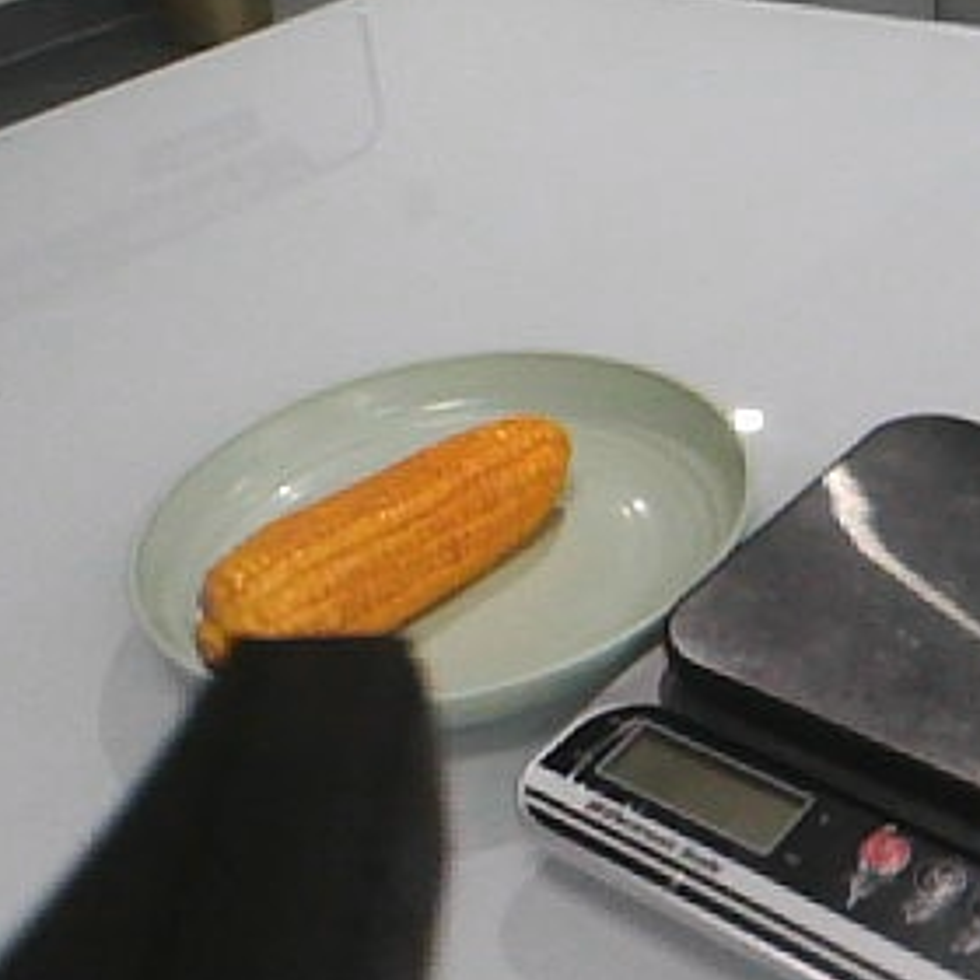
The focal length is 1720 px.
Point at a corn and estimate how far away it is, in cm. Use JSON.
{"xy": [390, 547], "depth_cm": 51.3}
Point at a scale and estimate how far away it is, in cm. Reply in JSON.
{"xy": [785, 775], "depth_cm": 42.8}
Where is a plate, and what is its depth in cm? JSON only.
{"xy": [645, 516], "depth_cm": 57.0}
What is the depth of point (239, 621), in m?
0.49
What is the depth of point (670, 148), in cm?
88.6
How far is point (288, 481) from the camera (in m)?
0.60
